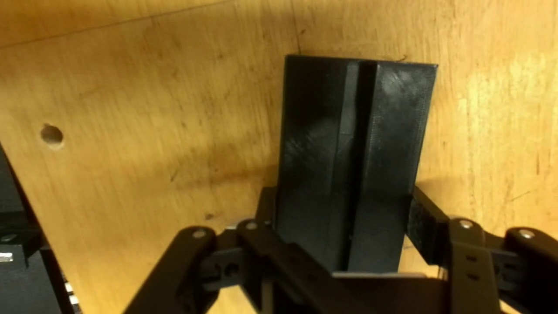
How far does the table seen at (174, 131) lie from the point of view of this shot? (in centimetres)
15.2 cm

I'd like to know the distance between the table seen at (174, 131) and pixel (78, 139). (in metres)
0.044 m

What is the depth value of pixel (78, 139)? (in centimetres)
14.9 cm

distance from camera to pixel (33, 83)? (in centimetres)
14.0 cm

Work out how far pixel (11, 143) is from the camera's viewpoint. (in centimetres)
14.7 cm

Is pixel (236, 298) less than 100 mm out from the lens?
no

